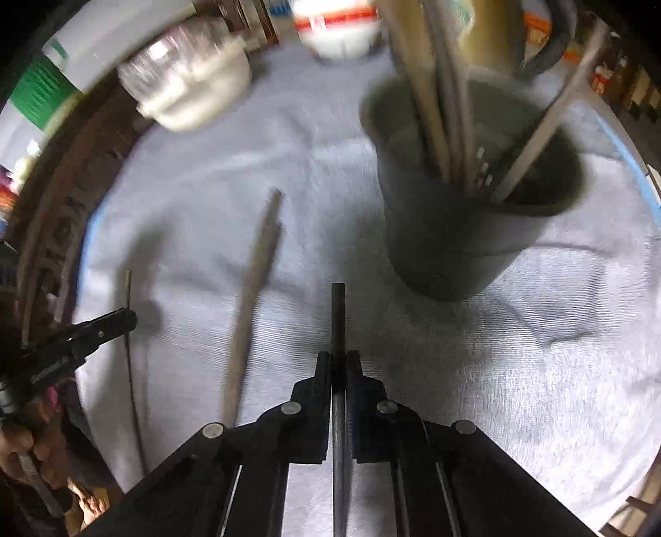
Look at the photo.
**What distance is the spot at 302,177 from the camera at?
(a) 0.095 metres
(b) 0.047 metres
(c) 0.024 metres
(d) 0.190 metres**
d

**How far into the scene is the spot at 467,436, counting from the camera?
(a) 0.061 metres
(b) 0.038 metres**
a

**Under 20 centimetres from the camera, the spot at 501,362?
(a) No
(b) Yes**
b

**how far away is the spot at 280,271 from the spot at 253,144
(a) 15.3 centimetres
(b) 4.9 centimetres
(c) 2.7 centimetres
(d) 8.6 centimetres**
a

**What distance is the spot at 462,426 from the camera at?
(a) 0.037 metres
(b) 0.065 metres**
b

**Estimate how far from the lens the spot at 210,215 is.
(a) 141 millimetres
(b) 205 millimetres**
b

